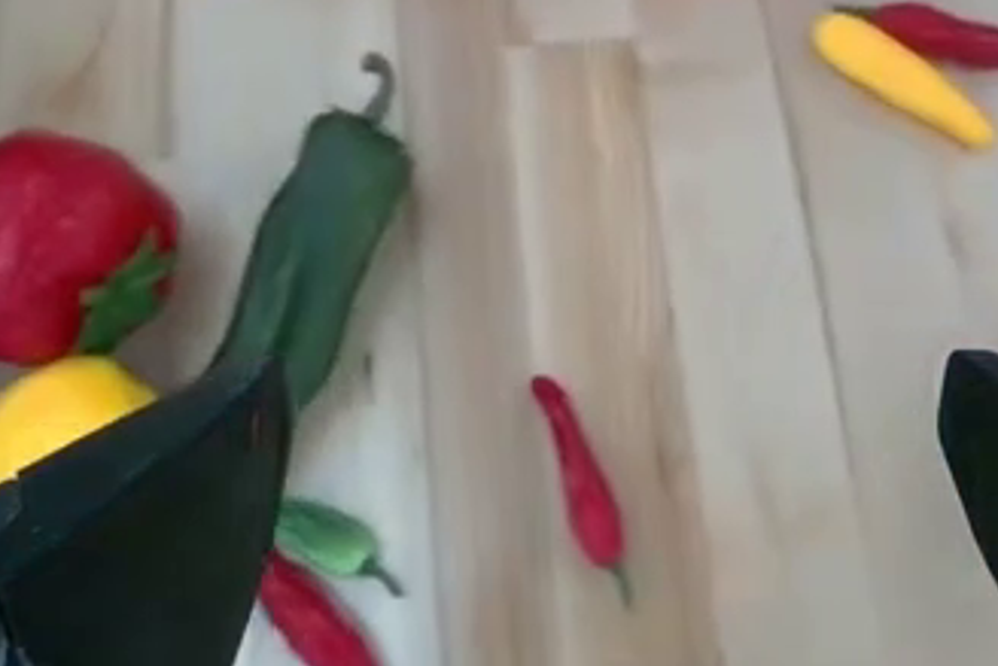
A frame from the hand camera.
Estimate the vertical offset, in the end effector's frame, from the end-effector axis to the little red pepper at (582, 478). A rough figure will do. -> Down by 0.10 m.
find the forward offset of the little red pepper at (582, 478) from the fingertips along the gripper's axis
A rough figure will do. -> 0.14 m.
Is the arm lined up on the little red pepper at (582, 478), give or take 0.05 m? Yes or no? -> No.
